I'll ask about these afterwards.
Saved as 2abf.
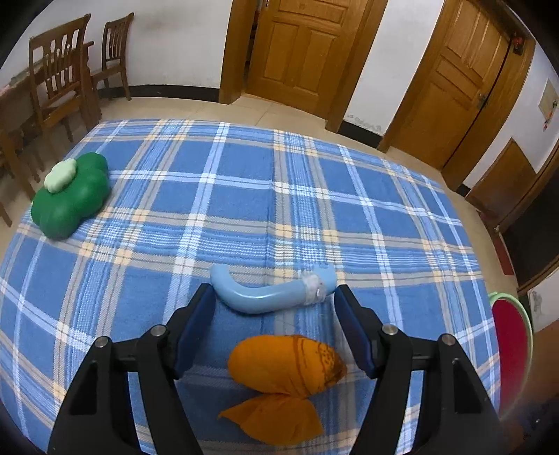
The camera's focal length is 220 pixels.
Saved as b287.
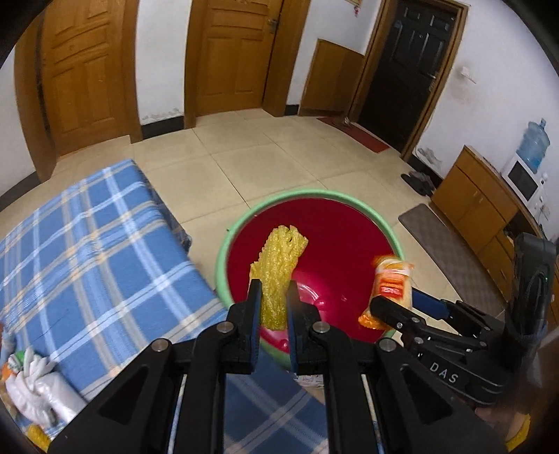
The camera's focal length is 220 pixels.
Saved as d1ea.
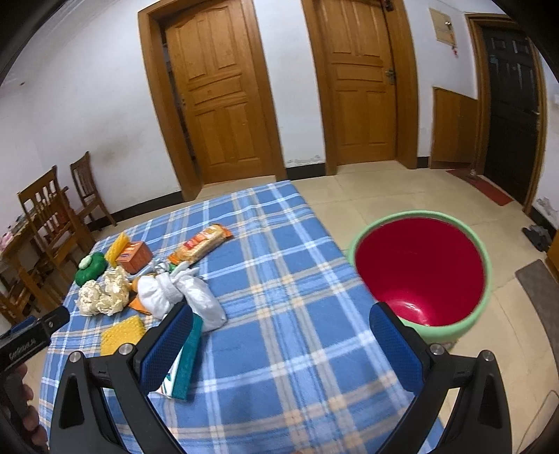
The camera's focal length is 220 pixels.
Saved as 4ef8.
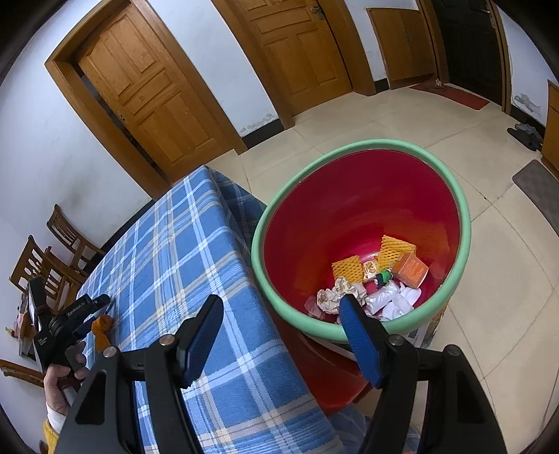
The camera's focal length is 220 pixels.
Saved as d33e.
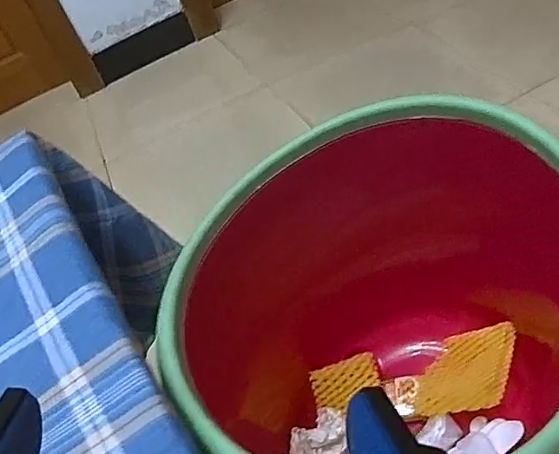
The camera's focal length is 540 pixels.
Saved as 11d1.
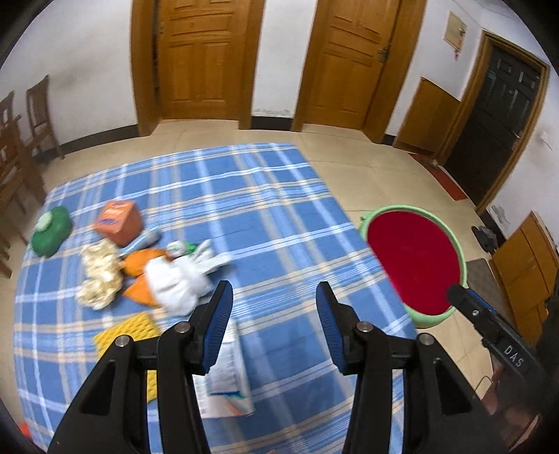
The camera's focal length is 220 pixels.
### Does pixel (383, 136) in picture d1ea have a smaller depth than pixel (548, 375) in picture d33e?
Nope.

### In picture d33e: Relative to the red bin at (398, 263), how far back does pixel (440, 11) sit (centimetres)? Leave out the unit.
111.8

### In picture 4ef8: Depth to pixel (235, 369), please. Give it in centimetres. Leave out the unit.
14.1

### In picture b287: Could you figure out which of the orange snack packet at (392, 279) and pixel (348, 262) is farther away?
pixel (348, 262)

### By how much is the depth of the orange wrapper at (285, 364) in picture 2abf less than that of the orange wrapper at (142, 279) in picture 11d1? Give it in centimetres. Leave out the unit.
10.1

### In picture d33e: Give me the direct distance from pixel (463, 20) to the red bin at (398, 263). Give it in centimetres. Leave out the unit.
131.9

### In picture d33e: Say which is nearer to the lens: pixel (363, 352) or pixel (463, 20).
pixel (363, 352)

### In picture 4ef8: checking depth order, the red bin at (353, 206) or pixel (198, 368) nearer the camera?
pixel (198, 368)

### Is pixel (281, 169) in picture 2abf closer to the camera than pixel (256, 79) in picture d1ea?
Yep.

